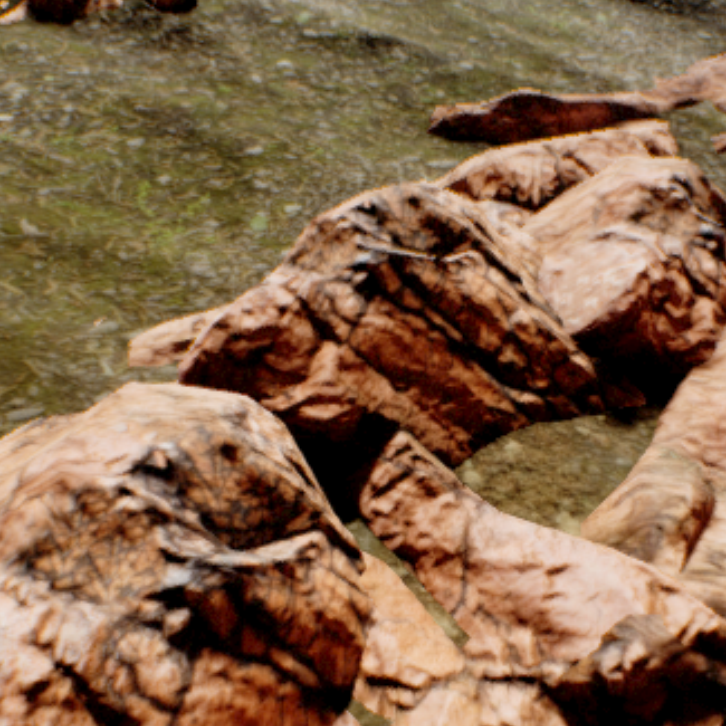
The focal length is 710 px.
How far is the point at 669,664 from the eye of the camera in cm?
1856

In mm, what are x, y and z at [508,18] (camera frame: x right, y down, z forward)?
(14333, -32080, 73121)

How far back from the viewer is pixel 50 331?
33311mm

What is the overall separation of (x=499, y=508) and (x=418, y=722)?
30.4 feet

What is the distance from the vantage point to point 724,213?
3855 centimetres

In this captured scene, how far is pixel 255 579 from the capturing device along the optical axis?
18614mm

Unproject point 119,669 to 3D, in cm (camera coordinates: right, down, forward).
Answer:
(-550, 700, 1611)

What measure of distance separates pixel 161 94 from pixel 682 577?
155 feet

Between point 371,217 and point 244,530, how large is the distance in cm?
1626

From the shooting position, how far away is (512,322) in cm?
3063

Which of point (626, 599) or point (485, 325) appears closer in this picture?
point (626, 599)

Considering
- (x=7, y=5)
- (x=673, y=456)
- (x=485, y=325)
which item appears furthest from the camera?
(x=7, y=5)

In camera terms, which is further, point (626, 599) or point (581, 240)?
point (581, 240)

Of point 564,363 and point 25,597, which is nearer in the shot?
point 25,597

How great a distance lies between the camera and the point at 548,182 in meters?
44.6

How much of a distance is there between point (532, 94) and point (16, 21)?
38.7 m

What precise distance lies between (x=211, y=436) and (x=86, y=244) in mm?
20889

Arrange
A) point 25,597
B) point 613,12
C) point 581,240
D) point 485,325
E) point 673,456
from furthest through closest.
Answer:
point 613,12, point 581,240, point 485,325, point 673,456, point 25,597

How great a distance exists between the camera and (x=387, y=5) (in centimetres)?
7178

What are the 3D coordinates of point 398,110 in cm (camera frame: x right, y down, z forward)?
(302, -1806, 5636)

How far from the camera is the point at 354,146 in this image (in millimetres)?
50525

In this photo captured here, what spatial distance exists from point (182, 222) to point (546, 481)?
82.9ft

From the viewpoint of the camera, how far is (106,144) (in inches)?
1904
